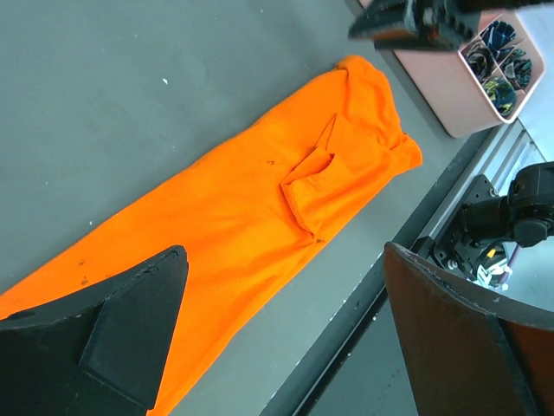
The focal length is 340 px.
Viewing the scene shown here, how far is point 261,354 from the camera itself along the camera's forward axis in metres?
0.320

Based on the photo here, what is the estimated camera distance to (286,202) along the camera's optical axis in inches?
13.91

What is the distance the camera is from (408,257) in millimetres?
122

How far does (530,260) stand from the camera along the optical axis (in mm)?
570

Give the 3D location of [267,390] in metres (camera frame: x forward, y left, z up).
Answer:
(0.315, 0.013, -0.170)

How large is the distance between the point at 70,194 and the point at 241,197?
0.476ft

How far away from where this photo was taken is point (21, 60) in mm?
279

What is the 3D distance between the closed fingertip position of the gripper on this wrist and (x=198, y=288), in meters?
0.171

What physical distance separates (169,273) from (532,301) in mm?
630

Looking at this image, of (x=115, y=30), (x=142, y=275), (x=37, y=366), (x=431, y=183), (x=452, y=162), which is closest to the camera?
(x=37, y=366)

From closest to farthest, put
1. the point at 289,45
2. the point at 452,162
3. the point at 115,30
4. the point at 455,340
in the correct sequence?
the point at 455,340, the point at 115,30, the point at 289,45, the point at 452,162

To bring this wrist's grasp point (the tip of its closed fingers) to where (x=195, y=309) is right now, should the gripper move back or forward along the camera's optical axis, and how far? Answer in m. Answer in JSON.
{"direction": "forward", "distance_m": 0.141}

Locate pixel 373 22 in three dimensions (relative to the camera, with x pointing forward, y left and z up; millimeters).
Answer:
(320, -88, 178)

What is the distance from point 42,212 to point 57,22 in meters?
0.175

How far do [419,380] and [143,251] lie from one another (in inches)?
9.27

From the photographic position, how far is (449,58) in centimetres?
46.3

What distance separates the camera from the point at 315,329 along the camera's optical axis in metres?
0.352

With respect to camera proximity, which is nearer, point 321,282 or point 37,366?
point 37,366

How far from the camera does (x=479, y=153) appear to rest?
577mm

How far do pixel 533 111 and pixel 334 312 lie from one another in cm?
58.9

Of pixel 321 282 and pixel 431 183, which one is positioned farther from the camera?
pixel 431 183

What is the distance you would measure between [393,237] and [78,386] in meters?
0.407

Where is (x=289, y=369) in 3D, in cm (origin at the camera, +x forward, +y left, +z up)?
(33.0, -0.8, -15.8)

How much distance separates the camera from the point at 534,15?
0.546 metres

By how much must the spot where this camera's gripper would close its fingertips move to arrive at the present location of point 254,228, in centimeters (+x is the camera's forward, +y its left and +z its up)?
(17.9, 2.7, 0.0)

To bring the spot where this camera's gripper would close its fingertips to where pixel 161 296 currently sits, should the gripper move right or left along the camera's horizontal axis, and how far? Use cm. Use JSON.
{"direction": "left", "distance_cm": 4.3}
